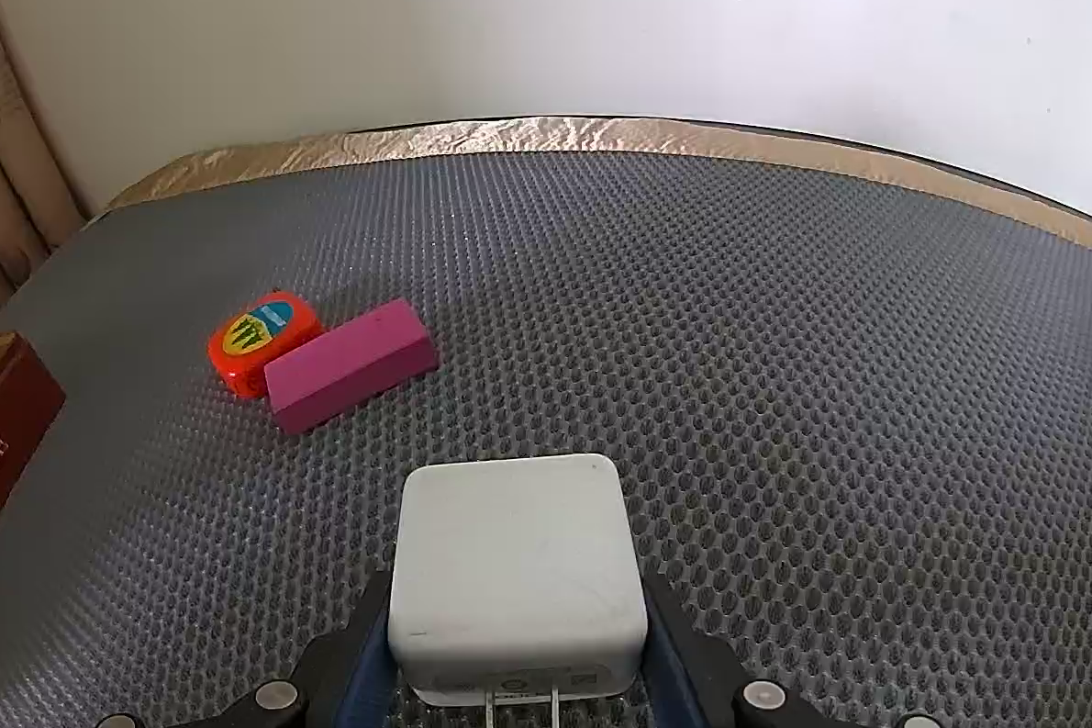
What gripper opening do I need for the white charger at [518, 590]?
roughly 4.6 cm
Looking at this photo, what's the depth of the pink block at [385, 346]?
roughly 18.9 cm
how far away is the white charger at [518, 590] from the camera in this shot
roughly 10.0 cm
